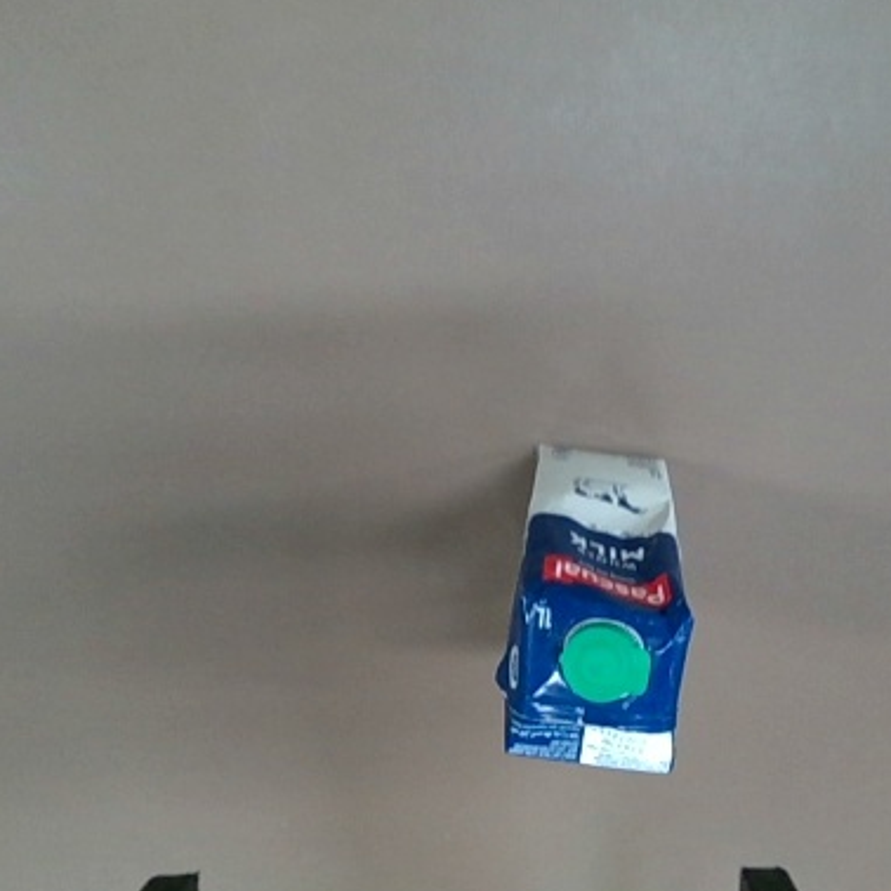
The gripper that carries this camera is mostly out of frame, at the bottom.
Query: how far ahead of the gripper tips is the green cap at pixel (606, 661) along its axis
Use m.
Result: 0.194
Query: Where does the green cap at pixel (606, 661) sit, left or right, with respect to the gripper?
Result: right
